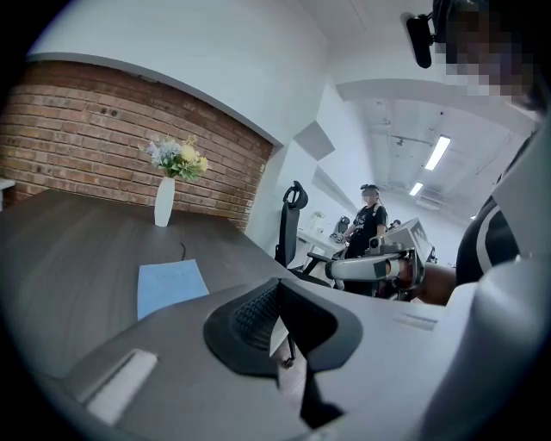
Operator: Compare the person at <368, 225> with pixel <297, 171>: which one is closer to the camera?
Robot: Of the person at <368, 225> and pixel <297, 171>, the one in front from the camera's view is pixel <297, 171>.
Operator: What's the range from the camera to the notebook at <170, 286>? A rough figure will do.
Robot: The scene depth at the notebook at <170, 286> is 23 cm.
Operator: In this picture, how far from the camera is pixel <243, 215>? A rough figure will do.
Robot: Seen from the camera, pixel <243, 215> lies at a depth of 104 cm.
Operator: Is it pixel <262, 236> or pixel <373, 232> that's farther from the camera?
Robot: As for pixel <262, 236> and pixel <373, 232>, the farther away is pixel <373, 232>.
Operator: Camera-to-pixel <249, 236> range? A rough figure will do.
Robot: Pixel <249, 236> has a depth from the camera of 108 cm.
